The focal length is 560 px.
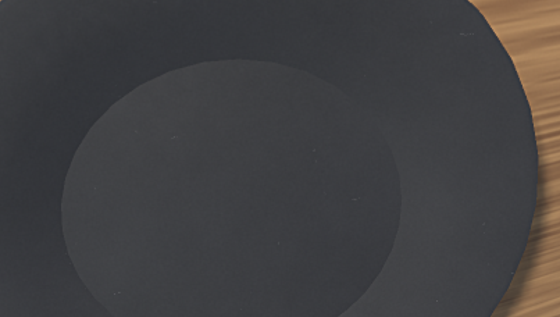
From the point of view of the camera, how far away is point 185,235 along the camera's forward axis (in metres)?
0.171

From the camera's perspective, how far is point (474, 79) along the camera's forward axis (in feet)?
0.487

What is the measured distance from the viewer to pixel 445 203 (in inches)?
6.82

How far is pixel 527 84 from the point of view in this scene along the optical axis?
17.0 centimetres

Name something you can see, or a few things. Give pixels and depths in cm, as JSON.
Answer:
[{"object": "plate", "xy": [228, 177], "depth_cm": 16.4}]

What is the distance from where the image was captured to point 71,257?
6.66 inches

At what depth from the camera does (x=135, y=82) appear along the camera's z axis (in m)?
0.147

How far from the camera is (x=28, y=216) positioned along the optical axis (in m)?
0.156

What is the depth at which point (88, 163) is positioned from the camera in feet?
0.512
